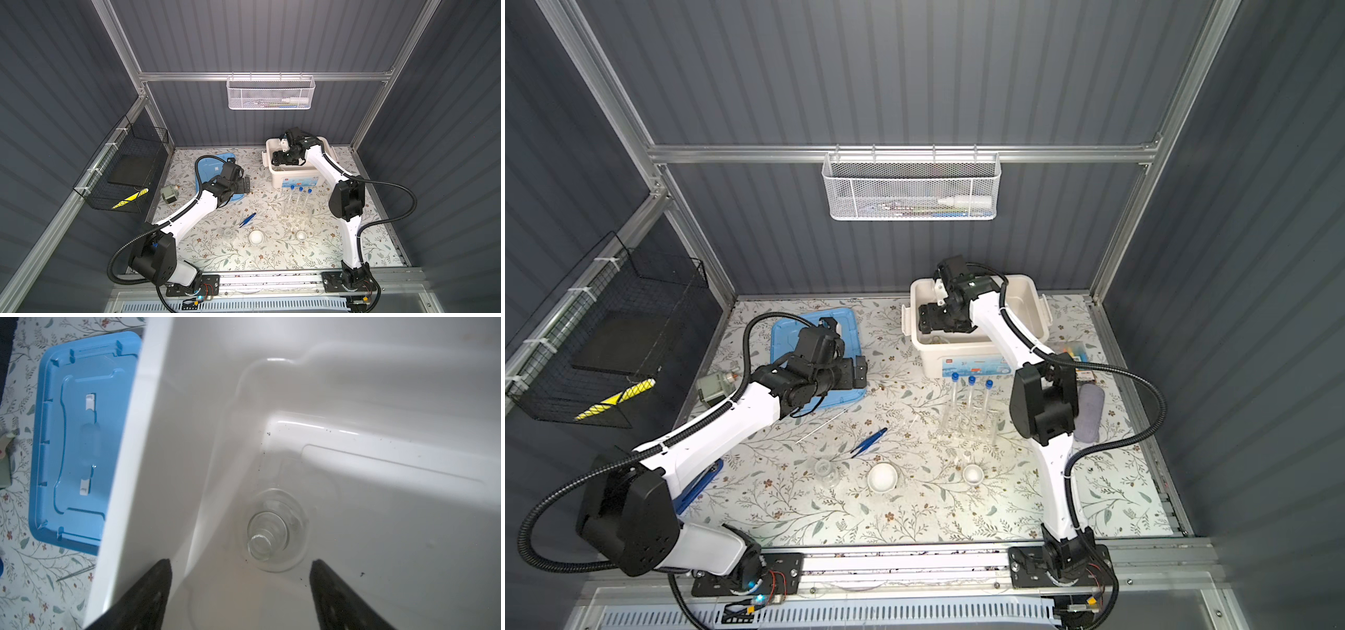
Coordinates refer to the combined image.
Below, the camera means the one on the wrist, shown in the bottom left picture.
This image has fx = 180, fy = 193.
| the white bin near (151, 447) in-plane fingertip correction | 4 centimetres to the left, 6 centimetres up |
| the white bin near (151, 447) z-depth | 8 centimetres |
